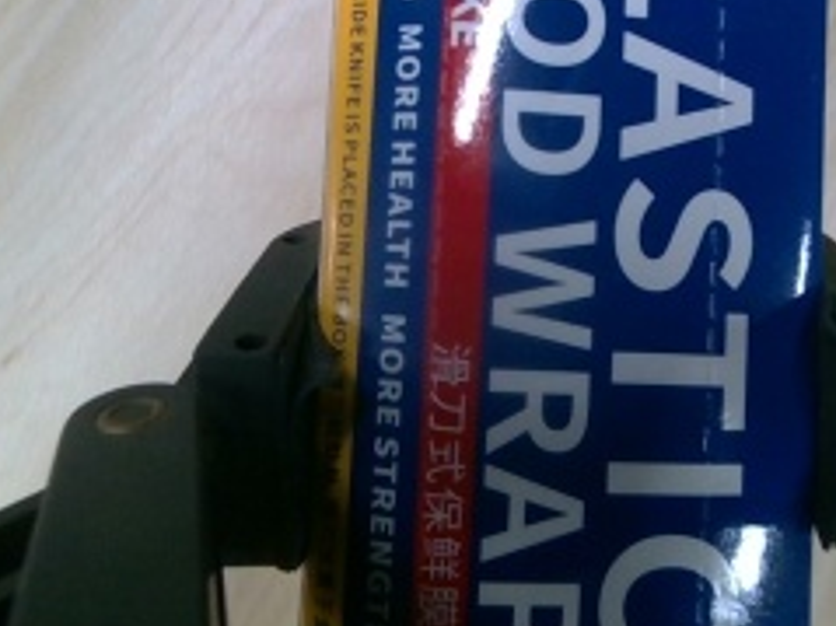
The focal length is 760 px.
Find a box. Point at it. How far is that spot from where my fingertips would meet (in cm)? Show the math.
Where the fingertips would meet: pixel (537, 267), depth ~ 11.2 cm
Box: pixel (568, 264), depth ~ 7.7 cm
Ahead = object depth - fingertip depth = 7.7 - 11.2 = -3.5 cm
Right of the fingertips ~ 0.0 cm
Down from the fingertips ~ -0.2 cm
Distance = sqrt(ahead**2 + right**2 + down**2) = sqrt((-3.5)**2 + 0.0**2 + (-0.2)**2) = 3.5 cm
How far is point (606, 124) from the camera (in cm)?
7.8
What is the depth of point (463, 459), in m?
0.076
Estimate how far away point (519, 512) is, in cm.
7.5
